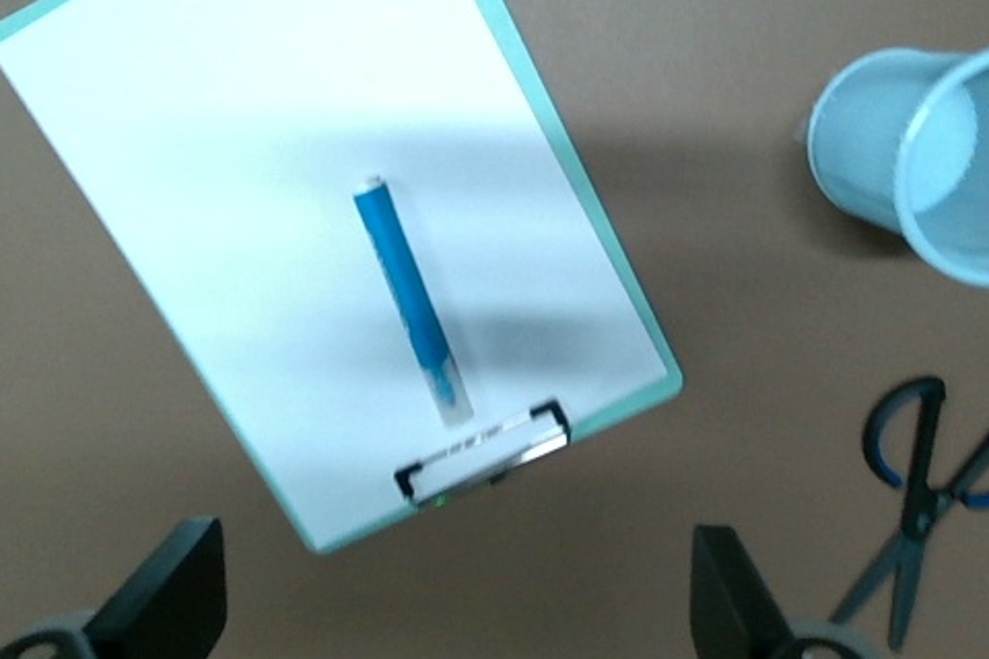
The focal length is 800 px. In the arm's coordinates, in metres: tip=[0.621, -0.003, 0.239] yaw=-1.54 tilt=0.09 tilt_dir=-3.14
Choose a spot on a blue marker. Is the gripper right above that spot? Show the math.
Blue marker: pixel (373, 200)
Spot straight below the gripper: (492, 276)
Error right in the image ≈ -0.055 m
Error up in the image ≈ 0.041 m
Image right, in the arm's axes = (cos(yaw), sin(yaw)) = (cos(-1.54), sin(-1.54)) = (0.031, -1.000)
Image up, in the arm's axes = (-sin(yaw), cos(yaw)) = (1.000, 0.031)
Move = error right * image right + error up * image up = -0.055 * (0.031, -1.000) + 0.041 * (1.000, 0.031) = (0.039, 0.056) m
Target = tip + move = (0.621, -0.003) + (0.039, 0.056) = (0.660, 0.053) m
Length of the move = sqrt(0.039^2 + 0.056^2) = 0.068 m
Lined up (within 0.02 m)? 0.068 >= 0.02, so no
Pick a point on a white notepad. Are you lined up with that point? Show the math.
White notepad: pixel (310, 40)
Spot straight below the gripper: (492, 276)
Error right in the image ≈ -0.082 m
Error up in the image ≈ 0.116 m
Image right, in the arm's axes = (cos(yaw), sin(yaw)) = (cos(-1.54), sin(-1.54)) = (0.031, -1.000)
Image up, in the arm's axes = (-sin(yaw), cos(yaw)) = (1.000, 0.031)
Move = error right * image right + error up * image up = -0.082 * (0.031, -1.000) + 0.116 * (1.000, 0.031) = (0.113, 0.086) m
Target = tip + move = (0.621, -0.003) + (0.113, 0.086) = (0.734, 0.083) m
Length of the move = sqrt(0.113^2 + 0.086^2) = 0.142 m
Lined up (within 0.02 m)? 0.142 >= 0.02, so no
